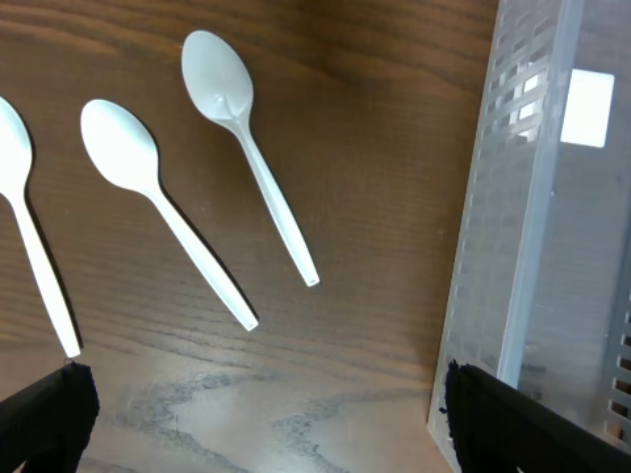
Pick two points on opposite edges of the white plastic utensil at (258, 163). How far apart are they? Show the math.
True size: about 16.8 cm
Edge pixels: (193, 32), (318, 281)
Apparent size = sqrt((318 - 193)^2 + (281 - 32)^2) = 279 px
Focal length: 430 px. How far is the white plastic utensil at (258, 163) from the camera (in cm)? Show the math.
Depth = focal length * true size / apparent size = 430 * 16.8 / 279 = 25.9 cm
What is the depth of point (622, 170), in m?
0.260
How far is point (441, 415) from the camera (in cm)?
25.6
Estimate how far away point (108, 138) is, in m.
0.256
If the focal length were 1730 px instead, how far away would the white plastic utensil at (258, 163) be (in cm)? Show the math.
Depth = focal length * true size / apparent size = 1730 * 16.8 / 279 = 104.2 cm
